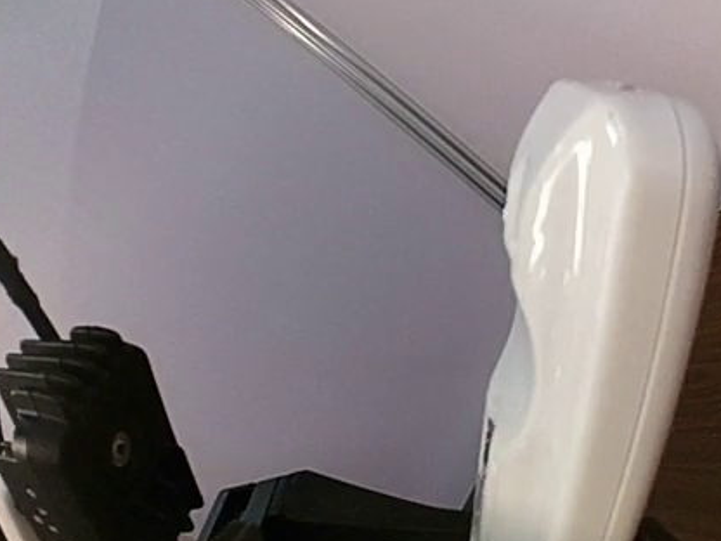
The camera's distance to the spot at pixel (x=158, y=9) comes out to 76.3 cm.
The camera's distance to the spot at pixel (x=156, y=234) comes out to 70.3 cm.
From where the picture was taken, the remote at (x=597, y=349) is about 6.1 cm away.
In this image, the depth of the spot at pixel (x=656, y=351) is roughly 6.1 cm.
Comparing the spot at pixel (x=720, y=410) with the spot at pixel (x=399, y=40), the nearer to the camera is the spot at pixel (x=720, y=410).
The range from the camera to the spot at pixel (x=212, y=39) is 78.6 cm.
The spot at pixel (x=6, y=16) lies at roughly 67.3 cm from the camera.
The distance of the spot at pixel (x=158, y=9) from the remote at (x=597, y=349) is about 86.2 cm.
